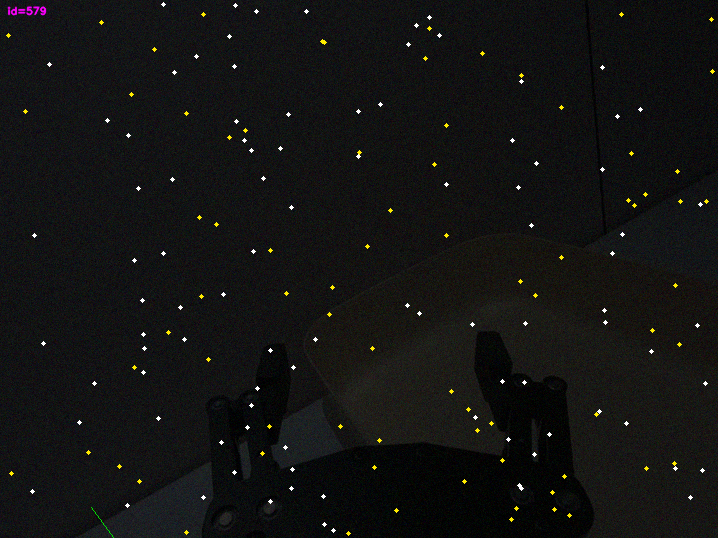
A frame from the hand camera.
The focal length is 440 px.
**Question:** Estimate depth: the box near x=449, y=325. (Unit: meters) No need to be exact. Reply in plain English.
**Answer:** Looks like 0.45 m.

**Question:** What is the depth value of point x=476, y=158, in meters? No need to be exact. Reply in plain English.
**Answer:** I'd say 0.44 m.

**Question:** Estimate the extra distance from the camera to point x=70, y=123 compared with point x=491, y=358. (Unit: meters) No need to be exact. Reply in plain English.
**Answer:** It's 0.12 m deeper.

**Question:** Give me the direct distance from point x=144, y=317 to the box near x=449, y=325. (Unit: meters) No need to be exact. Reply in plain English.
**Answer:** My estimate is 0.28 m.

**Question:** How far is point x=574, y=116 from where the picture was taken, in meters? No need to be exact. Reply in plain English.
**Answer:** 0.48 m or so.

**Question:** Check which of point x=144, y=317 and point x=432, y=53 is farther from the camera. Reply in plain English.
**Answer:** That would be point x=432, y=53.

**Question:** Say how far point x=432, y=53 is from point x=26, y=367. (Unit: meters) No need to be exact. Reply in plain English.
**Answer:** Somewhere around 0.40 m.

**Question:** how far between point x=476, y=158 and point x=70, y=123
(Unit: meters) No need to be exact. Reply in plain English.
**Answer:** 0.34 m or so.

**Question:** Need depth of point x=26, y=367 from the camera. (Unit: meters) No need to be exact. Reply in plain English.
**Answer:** I'd say 0.31 m.

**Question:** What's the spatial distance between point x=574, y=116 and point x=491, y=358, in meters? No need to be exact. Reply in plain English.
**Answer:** Best guess: 0.42 m.

